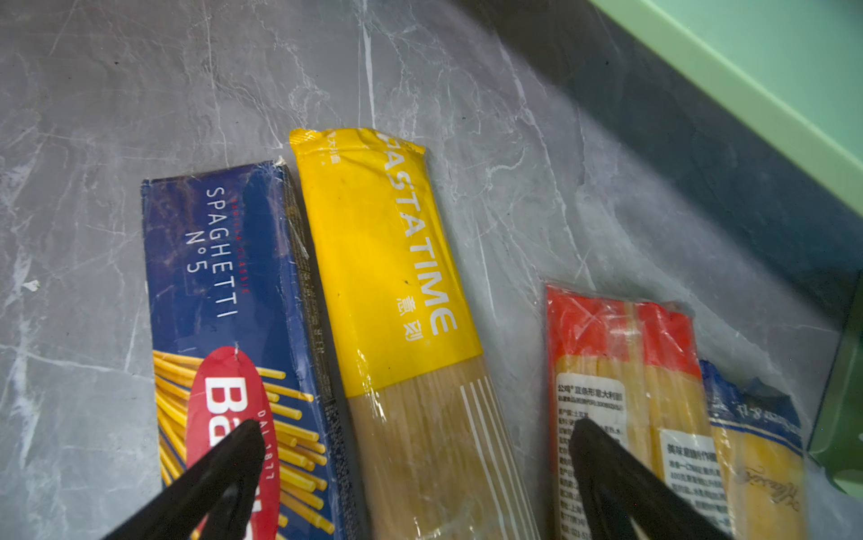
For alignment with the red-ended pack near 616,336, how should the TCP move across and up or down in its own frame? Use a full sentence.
In the gripper frame, pointing the fingers straight at the red-ended pack near 616,336 calls for a shift of 11.4 centimetres to the right and 2.7 centimetres down.
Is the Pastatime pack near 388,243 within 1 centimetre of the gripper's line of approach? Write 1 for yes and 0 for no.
0
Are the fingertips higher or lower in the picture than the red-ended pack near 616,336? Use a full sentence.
In the picture, the fingertips appear lower than the red-ended pack near 616,336.
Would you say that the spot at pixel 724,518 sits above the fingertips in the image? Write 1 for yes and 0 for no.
0.
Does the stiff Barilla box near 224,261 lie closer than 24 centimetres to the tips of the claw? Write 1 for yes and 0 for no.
1
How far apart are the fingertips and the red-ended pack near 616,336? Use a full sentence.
From the fingertips, the distance to the red-ended pack near 616,336 comes to 13.9 centimetres.
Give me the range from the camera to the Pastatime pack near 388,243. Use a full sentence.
The depth at the Pastatime pack near 388,243 is 17.0 centimetres.
